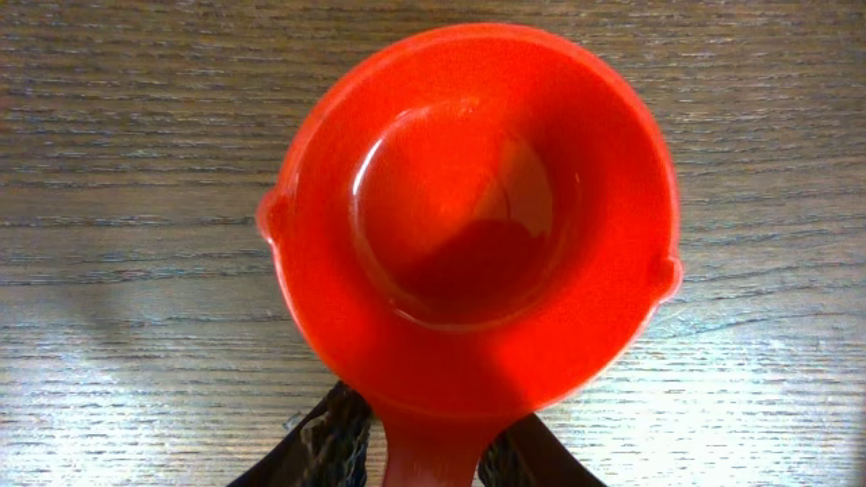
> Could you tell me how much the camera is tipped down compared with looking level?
78 deg
